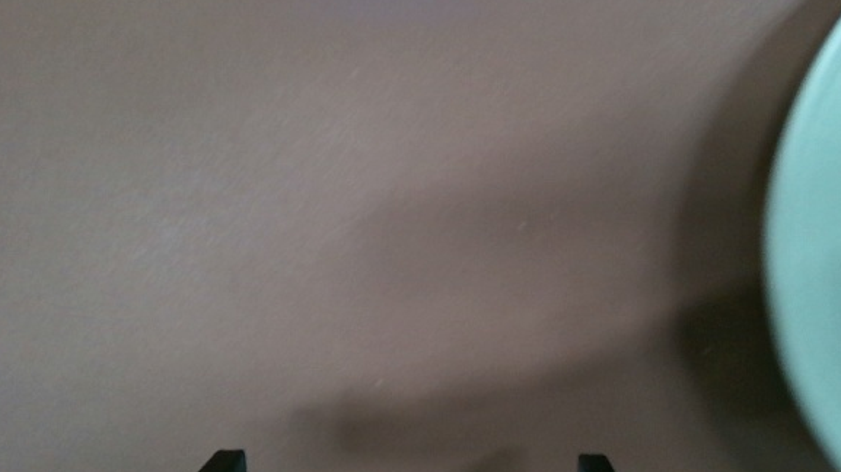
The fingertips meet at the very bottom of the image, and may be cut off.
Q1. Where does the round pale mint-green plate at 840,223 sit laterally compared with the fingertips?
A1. right 0.122 m

